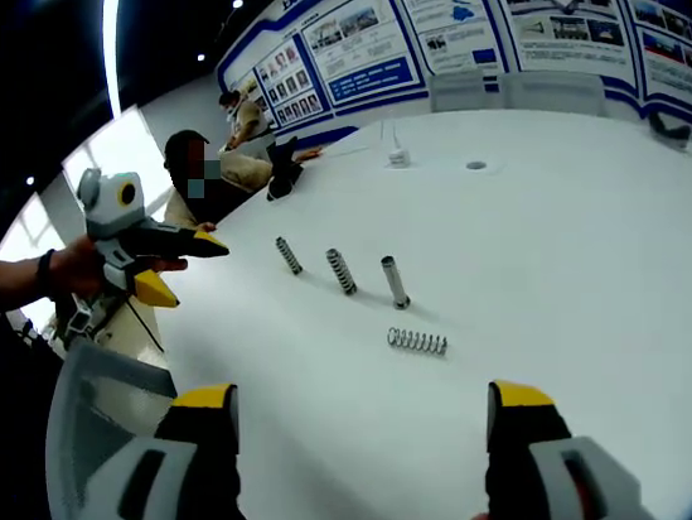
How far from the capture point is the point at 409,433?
0.516 ft

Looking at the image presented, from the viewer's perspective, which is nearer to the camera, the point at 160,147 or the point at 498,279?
the point at 498,279

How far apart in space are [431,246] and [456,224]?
5.5cm

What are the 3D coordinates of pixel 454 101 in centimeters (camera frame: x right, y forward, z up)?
(77.0, 156.9, 116.4)

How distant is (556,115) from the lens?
1.863ft

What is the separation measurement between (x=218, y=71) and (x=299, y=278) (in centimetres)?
505.1

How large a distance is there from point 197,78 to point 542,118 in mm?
5202

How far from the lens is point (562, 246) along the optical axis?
0.220m

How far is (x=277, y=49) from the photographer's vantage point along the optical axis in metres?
2.448

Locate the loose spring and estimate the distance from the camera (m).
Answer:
[419, 342], 0.215 m

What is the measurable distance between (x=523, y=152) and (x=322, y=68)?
274.0cm

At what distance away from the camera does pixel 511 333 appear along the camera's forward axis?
0.601 feet

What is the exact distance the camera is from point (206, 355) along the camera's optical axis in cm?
30.8

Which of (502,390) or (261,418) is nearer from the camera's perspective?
(502,390)

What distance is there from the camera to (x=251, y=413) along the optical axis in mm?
216

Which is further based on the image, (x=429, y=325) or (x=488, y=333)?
(x=429, y=325)

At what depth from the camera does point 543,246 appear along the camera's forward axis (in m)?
0.234

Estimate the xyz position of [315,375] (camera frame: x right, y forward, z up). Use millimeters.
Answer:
(-29, 229, -107)
